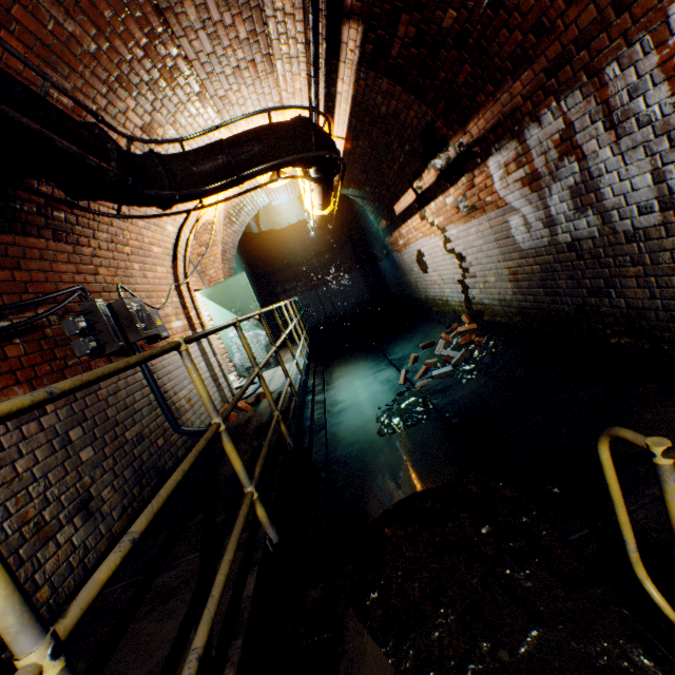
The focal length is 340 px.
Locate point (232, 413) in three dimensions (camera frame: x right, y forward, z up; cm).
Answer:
(-142, 458, -104)

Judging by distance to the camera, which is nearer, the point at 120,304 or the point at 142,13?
the point at 142,13

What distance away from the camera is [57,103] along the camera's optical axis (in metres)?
2.72

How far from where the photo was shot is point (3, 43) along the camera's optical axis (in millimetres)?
1814

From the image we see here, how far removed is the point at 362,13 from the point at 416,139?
182cm

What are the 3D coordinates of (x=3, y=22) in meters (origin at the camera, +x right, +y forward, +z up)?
(-2.12, 2.14, 2.00)

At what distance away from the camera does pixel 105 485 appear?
2.77m

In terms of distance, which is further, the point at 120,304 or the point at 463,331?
the point at 463,331

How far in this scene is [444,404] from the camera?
4.59m

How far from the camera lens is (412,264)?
27.0 feet

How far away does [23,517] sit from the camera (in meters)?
2.09

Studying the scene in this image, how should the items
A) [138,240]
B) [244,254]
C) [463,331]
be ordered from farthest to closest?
[244,254] > [463,331] > [138,240]

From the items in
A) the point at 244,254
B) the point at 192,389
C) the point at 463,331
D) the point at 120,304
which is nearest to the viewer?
the point at 120,304

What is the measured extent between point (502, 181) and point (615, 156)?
1.38 metres

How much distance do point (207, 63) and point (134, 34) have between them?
2.40ft

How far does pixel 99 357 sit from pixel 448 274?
5.53 m

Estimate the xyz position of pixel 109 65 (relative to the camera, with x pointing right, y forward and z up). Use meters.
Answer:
(-1.98, 2.93, 2.35)

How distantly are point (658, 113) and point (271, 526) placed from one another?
345 centimetres

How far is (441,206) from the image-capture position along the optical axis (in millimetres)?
5391

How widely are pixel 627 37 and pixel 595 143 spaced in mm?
640

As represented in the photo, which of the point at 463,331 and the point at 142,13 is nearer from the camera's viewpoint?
the point at 142,13

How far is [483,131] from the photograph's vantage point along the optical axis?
3.60 meters

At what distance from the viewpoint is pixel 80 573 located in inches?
90.6
